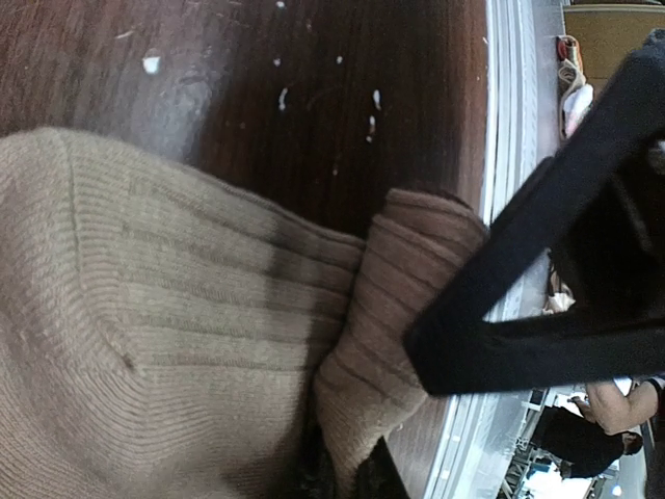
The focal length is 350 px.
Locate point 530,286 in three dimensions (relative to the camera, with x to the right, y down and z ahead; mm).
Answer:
(185, 26, 310)

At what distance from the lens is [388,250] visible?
3.19 inches

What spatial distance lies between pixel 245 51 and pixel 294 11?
0.062 ft

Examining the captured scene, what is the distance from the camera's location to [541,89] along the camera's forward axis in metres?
0.284

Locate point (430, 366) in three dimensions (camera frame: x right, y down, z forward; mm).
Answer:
(17, 21, 64)

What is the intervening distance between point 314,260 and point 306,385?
0.100 ft

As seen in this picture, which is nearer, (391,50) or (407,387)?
(407,387)

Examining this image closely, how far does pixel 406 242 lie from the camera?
0.079 m

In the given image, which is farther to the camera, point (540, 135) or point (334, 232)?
point (540, 135)

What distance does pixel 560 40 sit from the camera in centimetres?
39.1

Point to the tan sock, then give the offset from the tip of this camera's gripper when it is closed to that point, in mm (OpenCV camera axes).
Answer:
(157,344), offset (-33, -38, -39)

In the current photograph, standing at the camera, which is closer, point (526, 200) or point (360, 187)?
point (526, 200)

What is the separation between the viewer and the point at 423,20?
109mm

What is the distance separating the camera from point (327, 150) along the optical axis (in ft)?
0.274

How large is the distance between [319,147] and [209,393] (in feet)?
0.198

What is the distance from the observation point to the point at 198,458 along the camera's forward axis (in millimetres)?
62

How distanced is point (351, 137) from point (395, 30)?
0.046 meters

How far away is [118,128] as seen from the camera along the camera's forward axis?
0.046m
